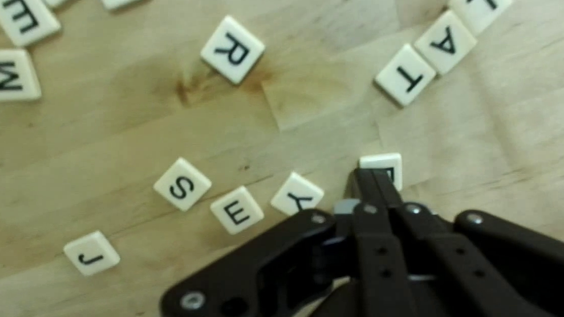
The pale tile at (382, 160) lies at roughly 6.6 in from the camera.
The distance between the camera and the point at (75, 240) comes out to 7.2 in.
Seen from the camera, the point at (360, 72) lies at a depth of 6.0 in.
